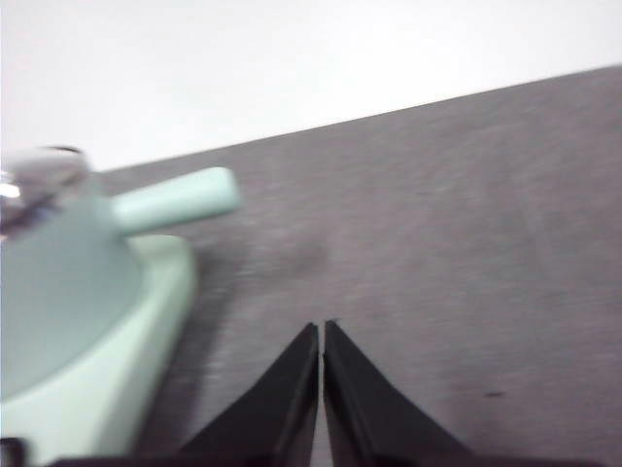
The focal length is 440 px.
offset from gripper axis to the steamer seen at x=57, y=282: Left: 15 centimetres, then down: 4 centimetres.
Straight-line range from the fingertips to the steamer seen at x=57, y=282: 19 centimetres.
